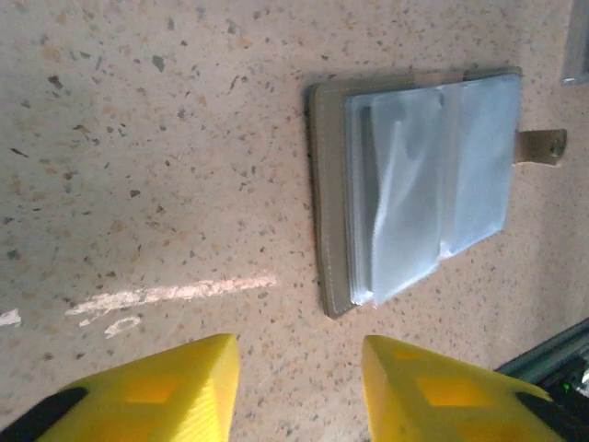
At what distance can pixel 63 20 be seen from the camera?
0.302ft

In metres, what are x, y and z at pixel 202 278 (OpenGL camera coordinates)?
(-0.034, -0.021, -0.131)

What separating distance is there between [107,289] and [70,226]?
0.076ft

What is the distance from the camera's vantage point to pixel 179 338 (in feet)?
0.432

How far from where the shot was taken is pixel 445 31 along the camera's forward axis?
17.5 cm

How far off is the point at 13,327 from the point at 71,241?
0.028m

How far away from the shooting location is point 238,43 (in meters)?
0.119

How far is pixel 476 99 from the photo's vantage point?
0.182 metres

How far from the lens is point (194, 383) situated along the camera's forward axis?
0.211ft

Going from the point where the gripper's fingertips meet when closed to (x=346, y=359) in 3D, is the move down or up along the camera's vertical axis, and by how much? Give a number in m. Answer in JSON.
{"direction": "down", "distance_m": 0.040}

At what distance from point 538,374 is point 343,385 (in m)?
0.314

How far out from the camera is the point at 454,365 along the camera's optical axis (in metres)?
0.070

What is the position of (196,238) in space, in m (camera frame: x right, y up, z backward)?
(-0.035, -0.006, -0.126)

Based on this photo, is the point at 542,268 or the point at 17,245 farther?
the point at 542,268

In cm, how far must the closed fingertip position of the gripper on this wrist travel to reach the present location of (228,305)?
5.5

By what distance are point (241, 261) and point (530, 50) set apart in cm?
22.5

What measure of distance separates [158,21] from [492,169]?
0.622ft

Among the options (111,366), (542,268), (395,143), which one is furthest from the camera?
(542,268)

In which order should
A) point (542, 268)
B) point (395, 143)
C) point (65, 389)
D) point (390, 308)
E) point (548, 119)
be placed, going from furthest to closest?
point (542, 268) → point (548, 119) → point (390, 308) → point (395, 143) → point (65, 389)

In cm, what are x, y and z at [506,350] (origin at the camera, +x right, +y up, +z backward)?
(18.9, -11.6, -31.7)

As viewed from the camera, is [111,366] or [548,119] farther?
[548,119]

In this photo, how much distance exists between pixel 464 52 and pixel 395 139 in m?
0.077

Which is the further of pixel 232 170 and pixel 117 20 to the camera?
pixel 232 170

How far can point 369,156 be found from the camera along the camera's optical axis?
0.485 ft

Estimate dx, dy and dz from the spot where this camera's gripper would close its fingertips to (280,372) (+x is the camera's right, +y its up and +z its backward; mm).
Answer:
(-8, -36, -71)

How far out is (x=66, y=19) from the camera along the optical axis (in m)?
0.092

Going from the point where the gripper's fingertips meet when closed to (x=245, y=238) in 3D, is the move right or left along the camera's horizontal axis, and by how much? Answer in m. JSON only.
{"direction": "left", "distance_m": 0.020}
